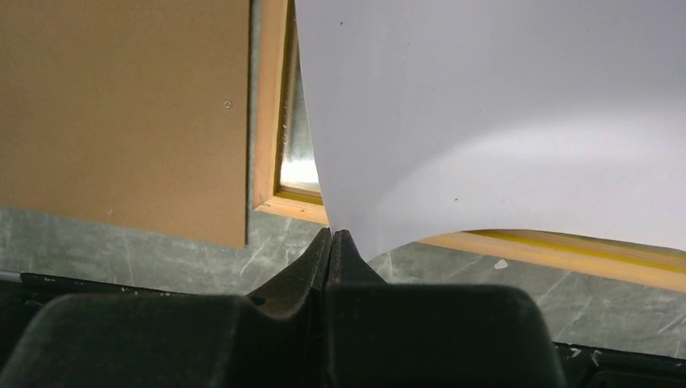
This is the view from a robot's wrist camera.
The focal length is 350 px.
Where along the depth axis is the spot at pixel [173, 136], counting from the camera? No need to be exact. 10 in.
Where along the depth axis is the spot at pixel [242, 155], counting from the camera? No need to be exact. 10 in.
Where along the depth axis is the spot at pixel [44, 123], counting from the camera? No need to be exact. 10 in.
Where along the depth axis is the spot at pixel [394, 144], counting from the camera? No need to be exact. 9 in.
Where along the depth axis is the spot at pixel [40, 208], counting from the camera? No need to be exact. 12 in.
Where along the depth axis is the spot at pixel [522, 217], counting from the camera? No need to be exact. 9 in.
